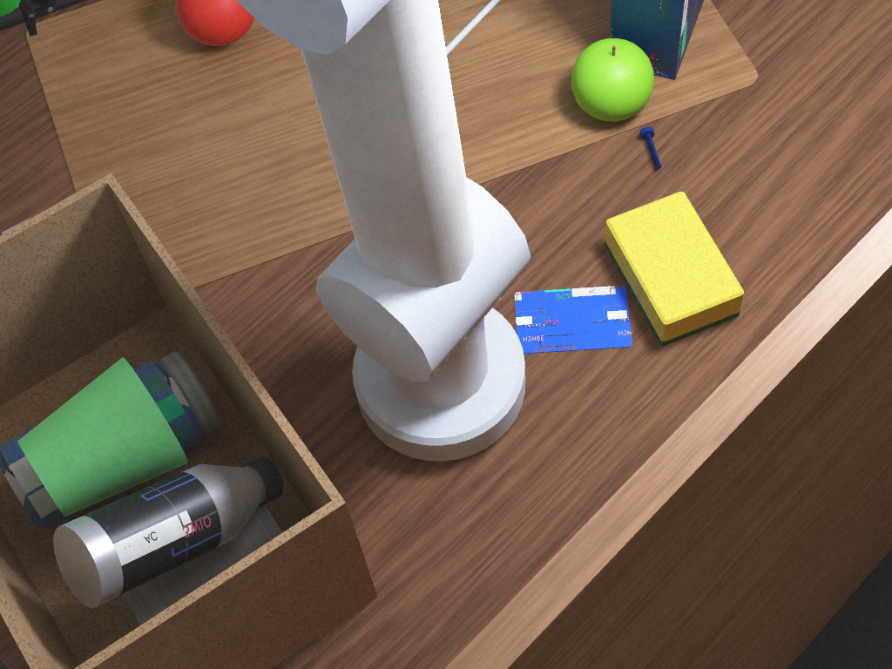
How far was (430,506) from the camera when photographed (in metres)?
1.025

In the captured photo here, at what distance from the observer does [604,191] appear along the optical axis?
114.7 centimetres

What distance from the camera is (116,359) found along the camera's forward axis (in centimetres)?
109.9

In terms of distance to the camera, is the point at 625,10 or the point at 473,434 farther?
the point at 625,10

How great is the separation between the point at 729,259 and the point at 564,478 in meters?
0.225

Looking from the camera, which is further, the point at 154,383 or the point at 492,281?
the point at 154,383

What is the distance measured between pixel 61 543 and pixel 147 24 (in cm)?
56.4

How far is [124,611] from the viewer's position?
39.32 inches

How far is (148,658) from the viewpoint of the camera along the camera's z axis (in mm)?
843

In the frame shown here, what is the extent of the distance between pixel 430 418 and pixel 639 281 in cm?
19.0

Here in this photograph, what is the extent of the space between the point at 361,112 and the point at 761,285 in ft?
1.521

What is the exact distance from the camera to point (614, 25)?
1.163 m

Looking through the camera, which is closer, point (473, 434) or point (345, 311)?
point (345, 311)

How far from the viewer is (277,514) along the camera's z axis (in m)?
1.026

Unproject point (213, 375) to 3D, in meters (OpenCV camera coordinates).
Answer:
(-0.176, 0.031, 1.086)

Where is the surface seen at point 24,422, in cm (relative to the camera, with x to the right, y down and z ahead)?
(-31.7, 6.7, 107.7)

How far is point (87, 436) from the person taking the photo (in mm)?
901

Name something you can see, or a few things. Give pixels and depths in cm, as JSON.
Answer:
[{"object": "bolt", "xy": [647, 137], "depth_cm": 116.0}, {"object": "cup", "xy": [102, 442], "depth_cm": 90.1}]
